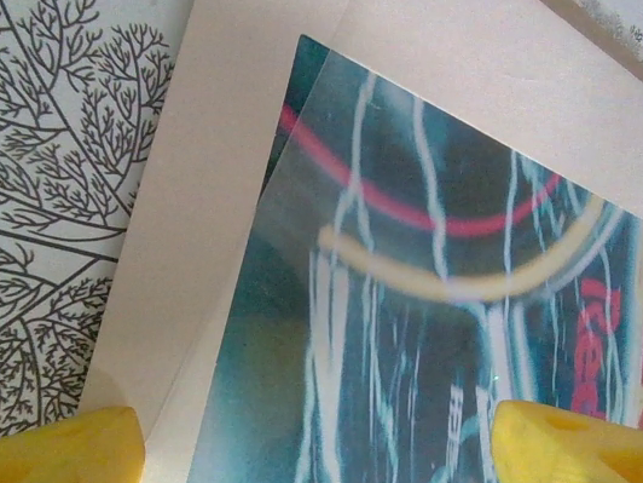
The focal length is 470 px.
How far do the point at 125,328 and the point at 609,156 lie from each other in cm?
17.4

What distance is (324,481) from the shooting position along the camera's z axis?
4.54 inches

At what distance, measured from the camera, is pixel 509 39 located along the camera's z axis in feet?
0.50

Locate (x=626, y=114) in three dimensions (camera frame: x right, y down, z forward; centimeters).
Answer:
(11.5, -4.8, 18.2)

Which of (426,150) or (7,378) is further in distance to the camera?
(426,150)

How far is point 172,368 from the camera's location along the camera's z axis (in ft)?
0.32

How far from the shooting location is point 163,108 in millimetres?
99

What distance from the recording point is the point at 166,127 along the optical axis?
99 mm

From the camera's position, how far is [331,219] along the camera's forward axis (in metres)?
0.12

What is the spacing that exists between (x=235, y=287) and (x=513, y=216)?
0.306ft

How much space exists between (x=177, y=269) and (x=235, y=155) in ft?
0.09

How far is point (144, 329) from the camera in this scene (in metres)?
0.10

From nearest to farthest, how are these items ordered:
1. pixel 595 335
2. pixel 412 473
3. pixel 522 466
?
pixel 522 466 < pixel 412 473 < pixel 595 335

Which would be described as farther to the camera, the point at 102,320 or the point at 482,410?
the point at 482,410

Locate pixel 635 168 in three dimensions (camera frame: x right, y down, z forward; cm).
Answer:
(12.0, -2.8, 18.4)

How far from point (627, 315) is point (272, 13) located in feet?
0.54

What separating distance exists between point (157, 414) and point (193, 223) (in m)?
0.04

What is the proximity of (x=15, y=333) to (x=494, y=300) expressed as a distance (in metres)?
0.13

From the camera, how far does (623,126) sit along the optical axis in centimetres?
18.0

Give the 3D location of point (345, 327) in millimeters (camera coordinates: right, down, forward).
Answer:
(6, 22, 119)

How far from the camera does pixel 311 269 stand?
0.12 meters

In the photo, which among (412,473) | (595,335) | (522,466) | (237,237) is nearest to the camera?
(522,466)
